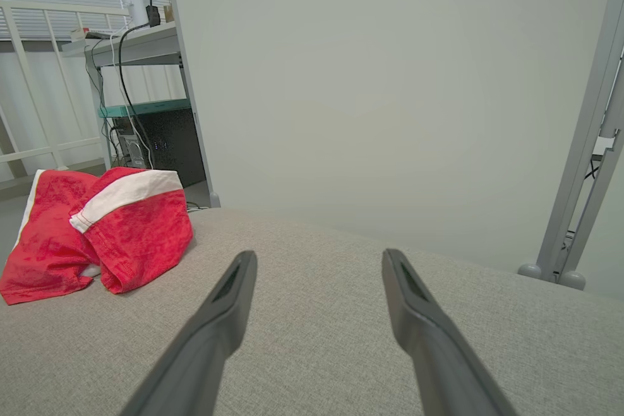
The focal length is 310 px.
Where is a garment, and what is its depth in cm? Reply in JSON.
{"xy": [100, 232], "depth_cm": 37.0}
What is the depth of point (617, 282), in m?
0.539
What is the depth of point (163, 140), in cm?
181.5
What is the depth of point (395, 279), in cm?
9.1
